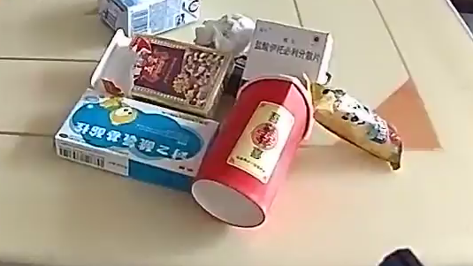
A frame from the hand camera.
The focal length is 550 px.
In image coordinates, is the blue-and-white box @ (119, 135) located right or left of the red paper cup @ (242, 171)?
left
Does the red paper cup have a width larger than 1.2 in?
Yes
